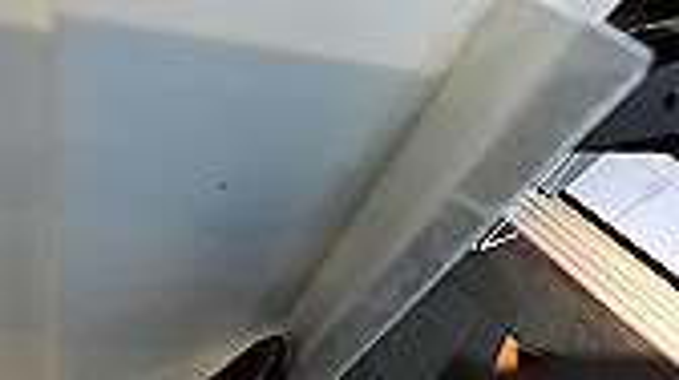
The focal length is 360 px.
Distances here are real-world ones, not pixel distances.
[INFO] dist the point at (584,196) to the point at (442,325): 254 cm
[INFO] the point at (466,321) camera depth: 164 cm
[INFO] the point at (584,196) z distance from camera: 326 cm
[INFO] excess range of the point at (503,276) relative to the point at (442,325): 48 cm
[INFO] dist the point at (482,285) to the point at (470,293): 13 cm
[INFO] the point at (458,341) distance to camera: 152 cm
